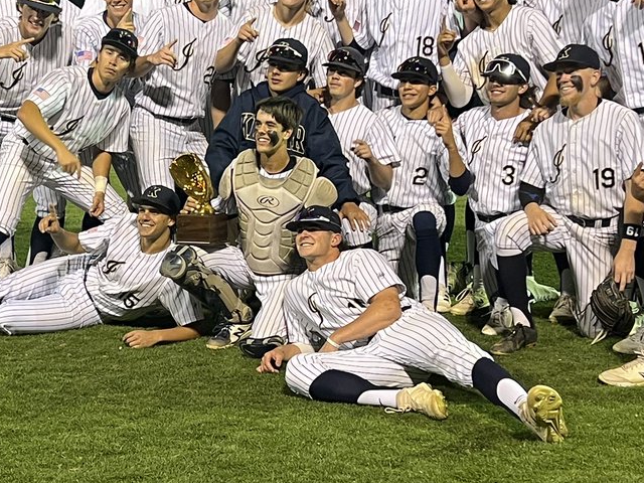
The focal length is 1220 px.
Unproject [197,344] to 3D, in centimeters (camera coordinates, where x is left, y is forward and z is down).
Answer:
(67, 652, 55)

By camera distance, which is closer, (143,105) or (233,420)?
(233,420)

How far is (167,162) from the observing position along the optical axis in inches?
295

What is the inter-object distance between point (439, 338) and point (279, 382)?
2.81 feet

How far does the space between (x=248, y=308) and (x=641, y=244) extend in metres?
2.11

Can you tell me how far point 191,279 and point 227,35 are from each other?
200cm

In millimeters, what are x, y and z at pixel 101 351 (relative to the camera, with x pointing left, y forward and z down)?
(1156, 6324, 577)

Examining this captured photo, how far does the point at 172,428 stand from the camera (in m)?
5.06

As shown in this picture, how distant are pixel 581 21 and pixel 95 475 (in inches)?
170

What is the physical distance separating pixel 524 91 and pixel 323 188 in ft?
4.63

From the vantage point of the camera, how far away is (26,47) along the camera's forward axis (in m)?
7.26

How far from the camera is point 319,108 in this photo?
265 inches

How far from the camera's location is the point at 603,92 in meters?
7.12

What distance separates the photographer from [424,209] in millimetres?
7042

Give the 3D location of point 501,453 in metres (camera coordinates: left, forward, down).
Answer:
(-0.70, 4.78, 0.82)

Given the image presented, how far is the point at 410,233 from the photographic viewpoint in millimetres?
7085

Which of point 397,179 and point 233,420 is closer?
point 233,420

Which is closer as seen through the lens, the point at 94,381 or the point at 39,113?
the point at 94,381

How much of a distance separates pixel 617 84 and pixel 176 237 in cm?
268

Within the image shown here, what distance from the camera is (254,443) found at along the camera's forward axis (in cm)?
487

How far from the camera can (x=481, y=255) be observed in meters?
7.21
